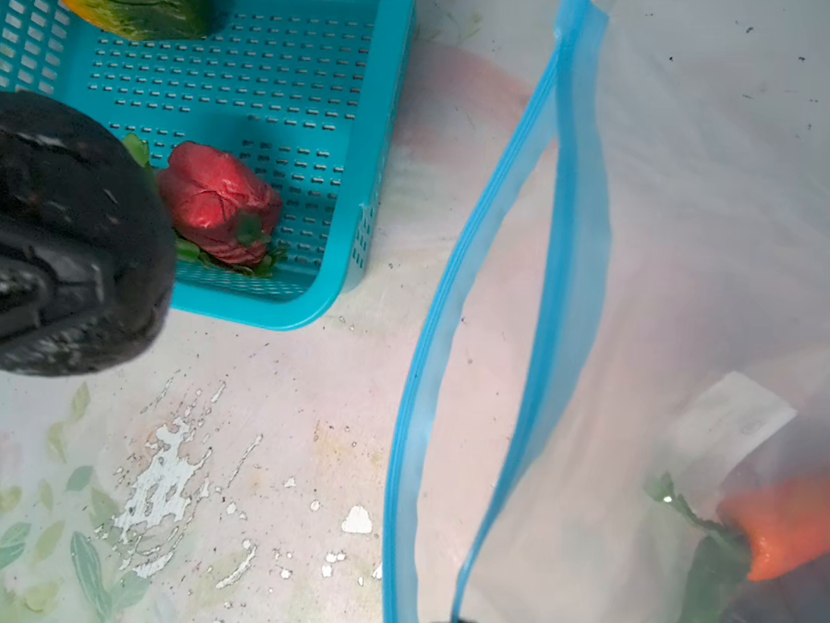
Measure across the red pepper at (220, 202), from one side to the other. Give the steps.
Real span ≈ 5.6 cm
Edge pixels: (192, 243), (246, 166)
Span in the image = √((246 − 192)² + (243 − 166)²) = 94 px
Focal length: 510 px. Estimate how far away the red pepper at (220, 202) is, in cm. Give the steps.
Distance from the camera = focal length × real span / span in the image = 510 × 5.6 / 94 = 30.4 cm
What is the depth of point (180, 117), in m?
0.395
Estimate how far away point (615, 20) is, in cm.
33.1
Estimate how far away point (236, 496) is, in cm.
36.1
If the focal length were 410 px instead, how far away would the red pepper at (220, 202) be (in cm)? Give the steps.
Distance from the camera = focal length × real span / span in the image = 410 × 5.6 / 94 = 24.4 cm
